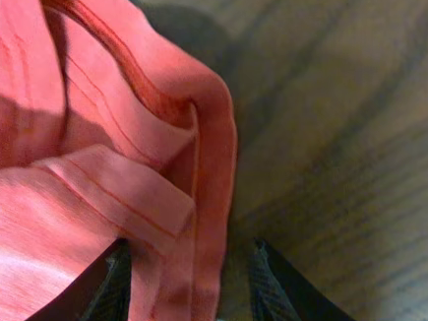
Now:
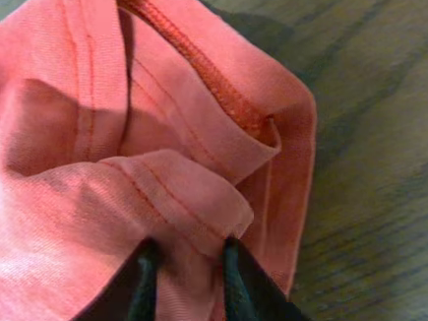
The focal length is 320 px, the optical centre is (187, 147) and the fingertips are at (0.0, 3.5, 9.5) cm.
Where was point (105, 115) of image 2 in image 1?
[43, 114]
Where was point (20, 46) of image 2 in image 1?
out of view
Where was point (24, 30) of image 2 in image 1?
out of view
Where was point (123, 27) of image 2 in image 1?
[52, 27]
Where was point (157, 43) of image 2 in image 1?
[86, 40]
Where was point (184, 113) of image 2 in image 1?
[111, 107]
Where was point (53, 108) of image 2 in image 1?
out of view
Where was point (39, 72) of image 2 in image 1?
out of view
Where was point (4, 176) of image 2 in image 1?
out of view
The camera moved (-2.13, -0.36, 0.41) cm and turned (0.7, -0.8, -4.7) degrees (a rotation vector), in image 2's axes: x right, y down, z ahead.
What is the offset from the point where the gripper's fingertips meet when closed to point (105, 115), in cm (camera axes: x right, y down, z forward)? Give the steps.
Same point in image 1: (43, 114)
Lens distortion: small
With the camera's turn undone = (43, 114) rotated by (-0.7, 0.8, 4.7) degrees = (52, 107)
Disparity in x = 52 - 105 = -53 px
Pixels from centre = 52 - 187 = -135 px
Depth = (focal length * move right - pixels from centre * move ahead) / disparity = (320 * (-2.13) - (-135) * 0.41) / (-53) = (-681.6 - (-55.35)) / (-53) = -626.25 / (-53) = 11.8 cm
Right of the camera = (x - centre x) * depth / focal length = (105 - 187) * 11.8 / 320 = -3.0 cm
Down from the camera = (y - centre y) * depth / focal length = (115 - 147) * 11.8 / 320 = -1.2 cm
From the fingertips = (right, down, depth) - fingertips = (-3.0, -1.2, 11.8) - (0.0, 3.5, 9.5) = (-3.0, -4.7, 2.3) cm
Between the fingers? no
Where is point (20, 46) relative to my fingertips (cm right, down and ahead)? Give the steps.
Same point in image 1: out of view, so can't triangulate
Depth by eye ~ 10.7 cm
Right of the camera = (x - centre x) * depth / focal length = (20 - 187) * 10.7 / 320 = -5.6 cm
Down from the camera = (y - centre y) * depth / focal length = (46 - 147) * 10.7 / 320 = -3.4 cm
From the fingertips = (right, down, depth) - fingertips = (-5.6, -3.4, 10.7) - (0.0, 3.5, 9.5) = (-5.6, -6.9, 1.2) cm
Between the fingers? no
